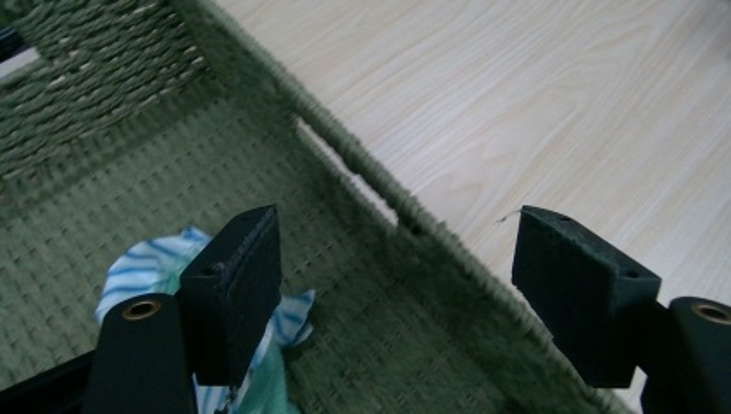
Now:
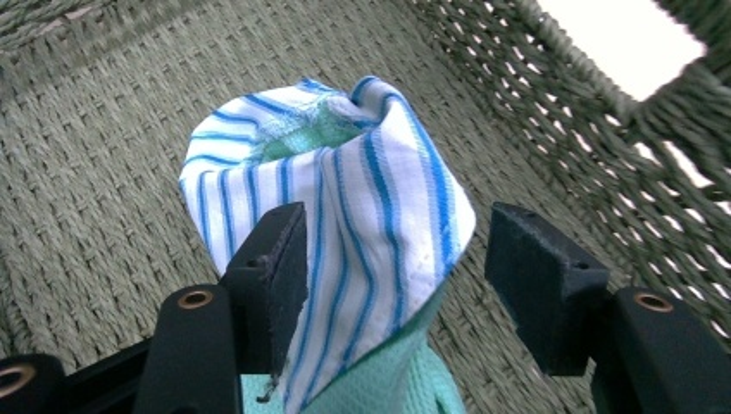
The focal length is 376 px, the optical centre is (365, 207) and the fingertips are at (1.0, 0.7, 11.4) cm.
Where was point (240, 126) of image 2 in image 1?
[145, 263]
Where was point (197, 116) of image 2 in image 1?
[117, 251]
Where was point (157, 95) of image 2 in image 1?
[83, 235]
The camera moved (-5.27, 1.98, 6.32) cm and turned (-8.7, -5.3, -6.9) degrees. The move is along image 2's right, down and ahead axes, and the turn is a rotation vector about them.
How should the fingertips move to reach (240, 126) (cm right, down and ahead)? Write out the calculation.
In image 1: (145, 263)
Lens distortion: small
Corrected for the turn = (145, 263) rotated by (8.7, 5.3, 6.9) degrees = (189, 181)
Shift in y = 181 - 126 = 55 px
Pixels from centre = 181 - 207 = -26 px
Depth = (focal length · move down - pixels from centre · move ahead) / shift = (376 · 1.98 - (-26) · 6.32) / 55 = (744.48 - (-164.32)) / 55 = 908.8 / 55 = 16.5 cm
Right of the camera = (x - centre x) · depth / focal length = (240 - 365) · 16.5 / 376 = -5.5 cm
Down from the camera = (y - centre y) · depth / focal length = (126 - 207) · 16.5 / 376 = -3.6 cm
Offset = (right, down, depth) - fingertips = (-5.5, -3.6, 16.5) - (1.0, 0.7, 11.4) = (-6.5, -4.3, 5.1) cm
Would closing now pinch that exact spot? no
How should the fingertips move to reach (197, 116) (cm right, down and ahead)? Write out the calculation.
In image 1: (117, 251)
Lens distortion: small
Corrected for the turn = (117, 251) rotated by (8.7, 5.3, 6.9) degrees = (164, 167)
Shift in y = 167 - 116 = 51 px
Pixels from centre = 167 - 207 = -40 px
Depth = (focal length · move down - pixels from centre · move ahead) / shift = (376 · 1.98 - (-40) · 6.32) / 51 = (744.48 - (-252.8)) / 51 = 997.28 / 51 = 19.6 cm
Right of the camera = (x - centre x) · depth / focal length = (197 - 365) · 19.6 / 376 = -8.8 cm
Down from the camera = (y - centre y) · depth / focal length = (116 - 207) · 19.6 / 376 = -4.7 cm
Offset = (right, down, depth) - fingertips = (-8.8, -4.7, 19.6) - (1.0, 0.7, 11.4) = (-9.8, -5.4, 8.2) cm
Would closing now pinch that exact spot? no
